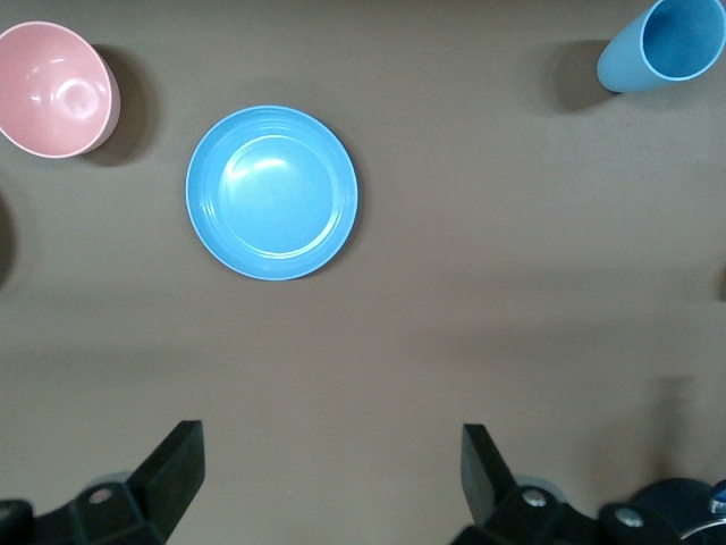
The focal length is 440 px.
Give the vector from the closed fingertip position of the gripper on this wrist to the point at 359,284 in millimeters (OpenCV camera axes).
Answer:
(2, -47, 387)

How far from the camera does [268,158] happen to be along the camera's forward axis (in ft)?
1.697

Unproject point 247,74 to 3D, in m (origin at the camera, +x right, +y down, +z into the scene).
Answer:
(-0.137, -0.232, 0.507)

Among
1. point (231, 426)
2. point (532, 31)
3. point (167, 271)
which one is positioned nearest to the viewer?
point (532, 31)

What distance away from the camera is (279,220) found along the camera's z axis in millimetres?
530

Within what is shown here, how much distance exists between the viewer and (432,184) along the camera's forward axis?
0.527 meters

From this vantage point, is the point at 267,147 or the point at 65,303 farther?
the point at 65,303

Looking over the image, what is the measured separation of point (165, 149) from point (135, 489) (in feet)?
1.620

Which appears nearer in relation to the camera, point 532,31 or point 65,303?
point 532,31

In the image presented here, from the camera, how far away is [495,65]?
50.2cm

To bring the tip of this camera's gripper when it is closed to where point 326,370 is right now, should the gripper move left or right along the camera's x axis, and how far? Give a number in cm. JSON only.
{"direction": "left", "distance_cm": 4.1}

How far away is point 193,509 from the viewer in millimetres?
611

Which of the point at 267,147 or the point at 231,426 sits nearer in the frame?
the point at 267,147

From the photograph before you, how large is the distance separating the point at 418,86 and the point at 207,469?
1.862 feet

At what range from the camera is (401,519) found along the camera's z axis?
61.1 centimetres

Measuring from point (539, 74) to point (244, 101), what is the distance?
34.4 cm

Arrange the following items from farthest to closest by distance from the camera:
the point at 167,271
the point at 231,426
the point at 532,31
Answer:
the point at 231,426 > the point at 167,271 > the point at 532,31

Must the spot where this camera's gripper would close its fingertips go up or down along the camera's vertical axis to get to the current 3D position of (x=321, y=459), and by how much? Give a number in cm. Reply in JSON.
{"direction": "down", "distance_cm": 19.2}

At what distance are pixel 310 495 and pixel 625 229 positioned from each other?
21.28 inches

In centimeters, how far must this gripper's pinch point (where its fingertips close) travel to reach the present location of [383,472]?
48.4

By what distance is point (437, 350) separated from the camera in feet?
1.853

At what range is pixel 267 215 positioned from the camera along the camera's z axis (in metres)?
0.529

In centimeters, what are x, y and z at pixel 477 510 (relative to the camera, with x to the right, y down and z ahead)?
(3.3, 6.9, 12.8)

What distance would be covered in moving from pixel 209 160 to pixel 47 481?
50.5 centimetres

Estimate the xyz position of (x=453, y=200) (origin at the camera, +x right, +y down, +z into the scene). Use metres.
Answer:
(0.105, -0.089, 0.530)

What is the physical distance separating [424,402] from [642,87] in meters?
0.440

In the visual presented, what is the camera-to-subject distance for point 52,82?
0.494 m
